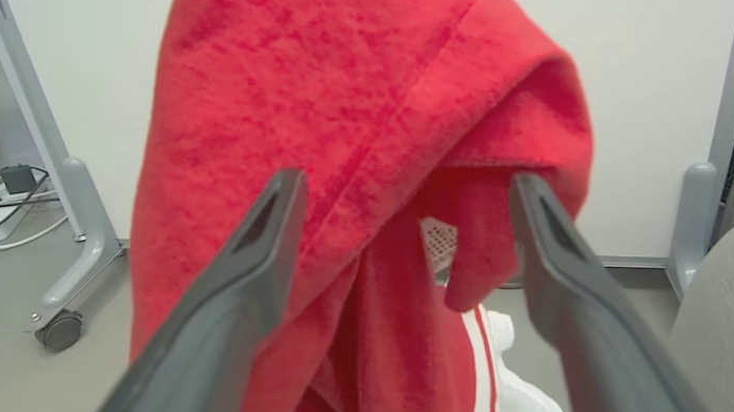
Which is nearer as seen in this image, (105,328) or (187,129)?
(187,129)

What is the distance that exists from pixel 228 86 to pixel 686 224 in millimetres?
744

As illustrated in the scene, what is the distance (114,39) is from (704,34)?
2.504ft

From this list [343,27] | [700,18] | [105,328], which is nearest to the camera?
[343,27]

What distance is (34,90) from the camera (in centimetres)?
80.9

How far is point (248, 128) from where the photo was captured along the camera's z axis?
0.385ft

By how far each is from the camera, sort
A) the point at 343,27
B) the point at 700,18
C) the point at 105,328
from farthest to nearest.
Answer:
the point at 105,328 → the point at 700,18 → the point at 343,27

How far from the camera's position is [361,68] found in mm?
108

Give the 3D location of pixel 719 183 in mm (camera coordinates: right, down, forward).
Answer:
(473, -28, 644)

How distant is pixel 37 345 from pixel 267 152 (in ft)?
3.030

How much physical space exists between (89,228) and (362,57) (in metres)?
0.934

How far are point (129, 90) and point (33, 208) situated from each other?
650 mm

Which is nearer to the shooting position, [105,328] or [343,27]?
[343,27]

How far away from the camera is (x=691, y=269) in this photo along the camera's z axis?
694 millimetres

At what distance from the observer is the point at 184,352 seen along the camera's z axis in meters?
0.070

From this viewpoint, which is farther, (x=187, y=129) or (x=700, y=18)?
(x=700, y=18)

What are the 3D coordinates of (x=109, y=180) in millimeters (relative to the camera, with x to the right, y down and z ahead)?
(-419, -44, 870)

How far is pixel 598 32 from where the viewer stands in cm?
56.9

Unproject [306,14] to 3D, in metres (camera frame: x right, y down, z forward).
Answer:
(-0.014, -0.043, 0.112)

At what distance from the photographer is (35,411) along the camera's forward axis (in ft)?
2.470

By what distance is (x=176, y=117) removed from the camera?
12.2 cm

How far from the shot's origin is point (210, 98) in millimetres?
119

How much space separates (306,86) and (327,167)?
0.019 m
